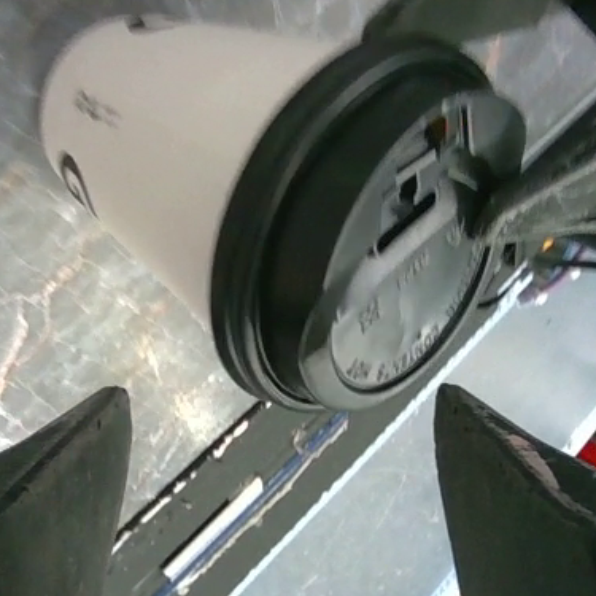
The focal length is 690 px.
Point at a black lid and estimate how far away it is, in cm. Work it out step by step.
Location: (348, 269)
Opposite edges: (302, 406), (420, 39)
Size in the image = √((420 - 302)² + (406 - 39)²) = 386 px
Real size ≈ 8.0 cm
Distance = focal length · real size / size in the image = 690 · 8.0 / 386 = 14.3 cm
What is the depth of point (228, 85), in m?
0.147
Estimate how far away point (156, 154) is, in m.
0.154
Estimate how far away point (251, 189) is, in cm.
13.1
